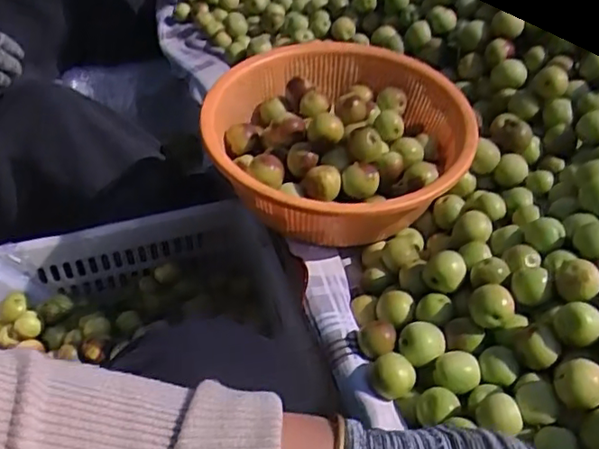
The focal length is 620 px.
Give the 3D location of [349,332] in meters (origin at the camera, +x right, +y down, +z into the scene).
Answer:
(0.042, 0.091, 0.523)

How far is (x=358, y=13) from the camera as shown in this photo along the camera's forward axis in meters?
0.898

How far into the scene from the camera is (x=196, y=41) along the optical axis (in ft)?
3.224

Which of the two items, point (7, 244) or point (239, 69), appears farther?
point (7, 244)

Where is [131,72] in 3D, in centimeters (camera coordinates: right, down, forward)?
(-35.0, -31.7, 129.4)

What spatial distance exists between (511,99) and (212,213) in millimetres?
405

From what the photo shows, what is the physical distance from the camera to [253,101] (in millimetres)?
705

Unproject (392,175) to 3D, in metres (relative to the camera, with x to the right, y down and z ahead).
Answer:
(0.087, -0.046, 0.582)

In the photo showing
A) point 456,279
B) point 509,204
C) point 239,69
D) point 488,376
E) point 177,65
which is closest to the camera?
point 488,376

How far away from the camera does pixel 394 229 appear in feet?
1.969

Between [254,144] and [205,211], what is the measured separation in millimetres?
210

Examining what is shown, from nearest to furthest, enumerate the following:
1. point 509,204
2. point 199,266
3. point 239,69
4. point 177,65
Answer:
point 509,204, point 239,69, point 199,266, point 177,65

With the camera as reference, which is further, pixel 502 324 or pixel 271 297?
pixel 271 297

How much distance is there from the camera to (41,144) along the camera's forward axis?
2.689ft

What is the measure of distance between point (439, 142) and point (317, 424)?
434 millimetres

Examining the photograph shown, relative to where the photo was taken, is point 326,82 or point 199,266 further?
point 199,266

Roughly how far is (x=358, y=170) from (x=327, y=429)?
1.045ft

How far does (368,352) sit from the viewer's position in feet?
1.639

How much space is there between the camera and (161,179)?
88.6cm

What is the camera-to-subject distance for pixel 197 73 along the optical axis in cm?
94.7

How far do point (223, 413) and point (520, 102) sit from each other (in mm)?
528

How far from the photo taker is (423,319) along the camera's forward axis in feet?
1.685

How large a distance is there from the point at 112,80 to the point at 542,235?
1015 millimetres
